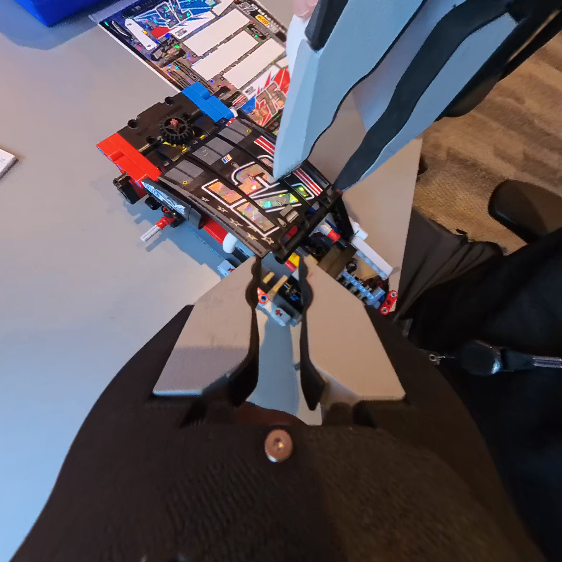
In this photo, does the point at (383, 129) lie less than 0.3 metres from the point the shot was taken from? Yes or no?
Yes

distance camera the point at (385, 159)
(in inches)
The depth is 5.5 inches.

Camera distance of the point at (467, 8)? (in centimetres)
Approximately 9.4 centimetres.

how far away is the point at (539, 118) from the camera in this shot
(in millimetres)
1488 millimetres or so.

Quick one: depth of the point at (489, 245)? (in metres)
I'd estimate 0.356 metres.

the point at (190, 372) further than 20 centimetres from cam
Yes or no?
No

